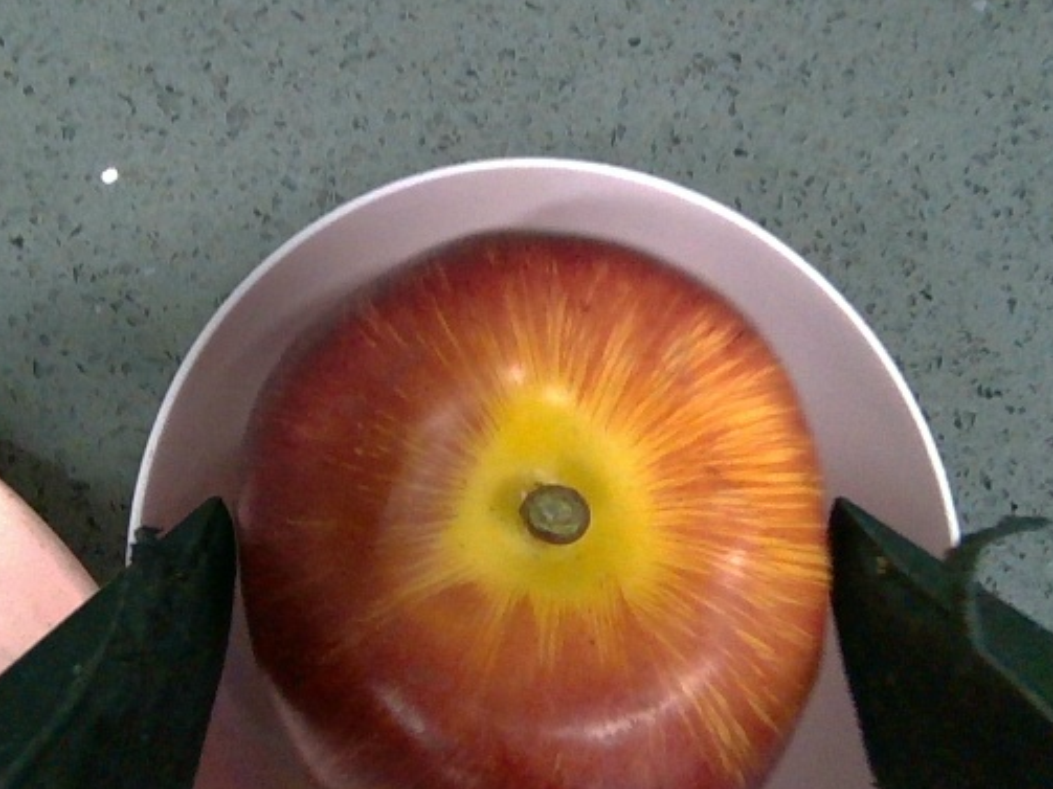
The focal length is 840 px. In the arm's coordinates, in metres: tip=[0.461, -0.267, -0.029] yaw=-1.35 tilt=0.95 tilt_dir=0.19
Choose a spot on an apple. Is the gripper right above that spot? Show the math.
Apple: pixel (536, 532)
Going straight down, the gripper lands at: (525, 528)
Error right in the picture ≈ -0.001 m
Error up in the picture ≈ -0.005 m
Picture right, in the arm's axes = (cos(yaw), sin(yaw)) = (cos(-1.35), sin(-1.35)) = (0.219, -0.976)
Picture up, in the arm's axes = (-sin(yaw), cos(yaw)) = (0.976, 0.219)
Move = error right × picture right + error up × picture up = -0.001 × (0.219, -0.976) + (-0.005) × (0.976, 0.219) = (-0.005, 0.000) m
Goal = tip + move = (0.461, -0.267) + (-0.005, 0.000) = (0.456, -0.267) m
Distance to move = √((-0.005)² + 0.000²) = 0.005 m
Lined up (within 0.02 m)? 0.005 < 0.02, so yes
